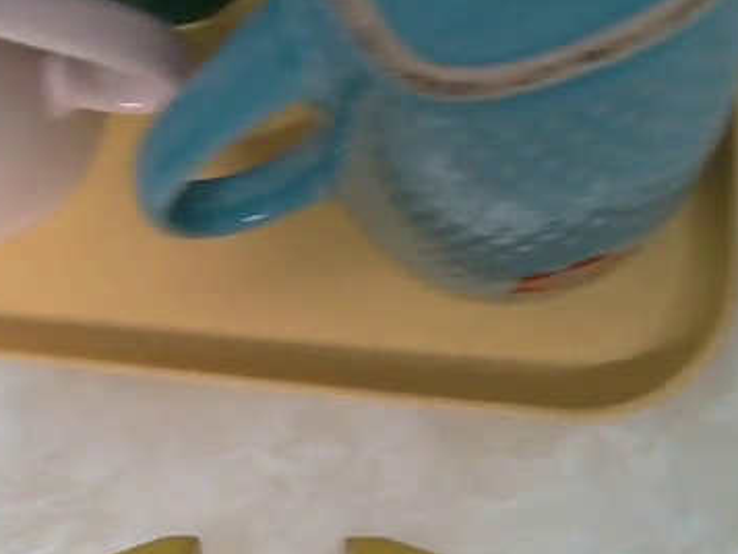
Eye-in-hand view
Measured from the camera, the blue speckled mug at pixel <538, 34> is 9.6 cm away.
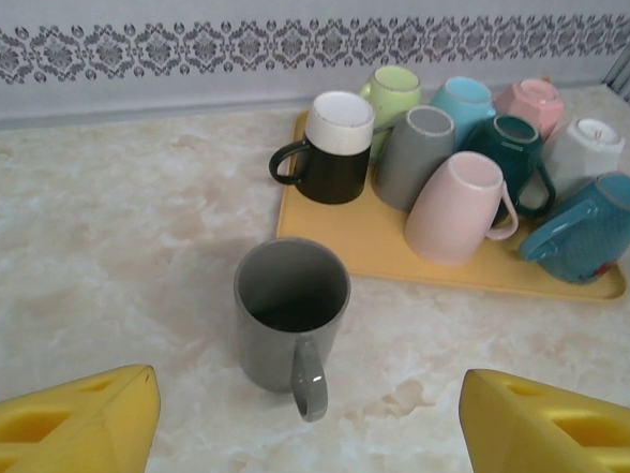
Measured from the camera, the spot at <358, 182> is 48.2 cm away.
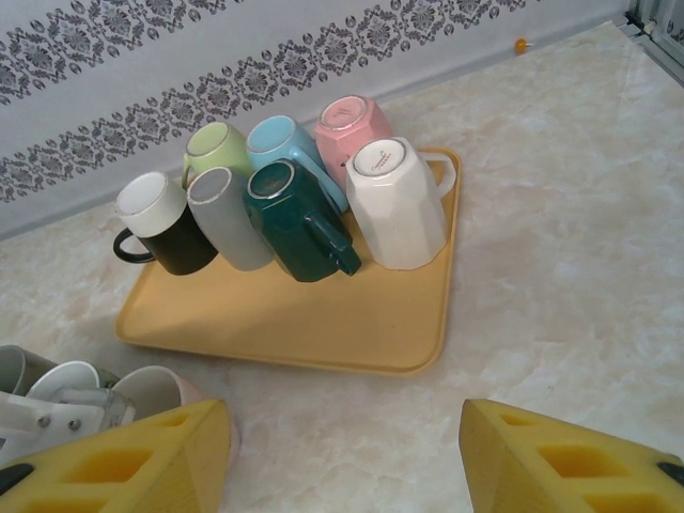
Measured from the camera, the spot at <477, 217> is 42.3 cm away.
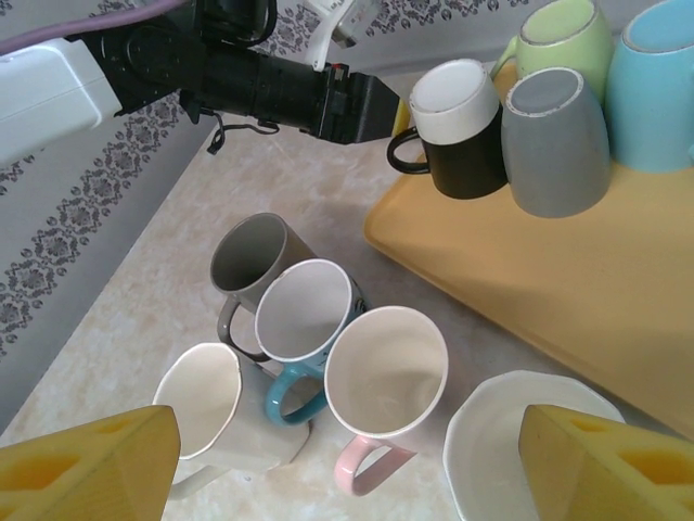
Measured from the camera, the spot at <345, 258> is 46.0 cm away.
